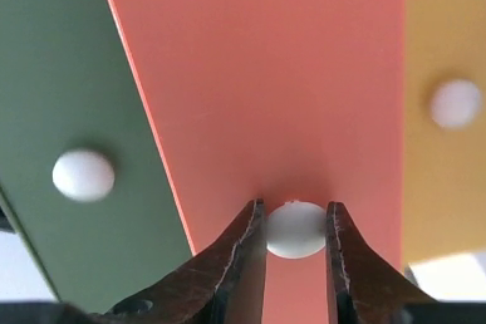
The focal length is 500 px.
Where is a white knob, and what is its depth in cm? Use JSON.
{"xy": [82, 171], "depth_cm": 18.6}
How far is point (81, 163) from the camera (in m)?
0.186
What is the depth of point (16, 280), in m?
0.554
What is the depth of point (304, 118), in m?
0.137
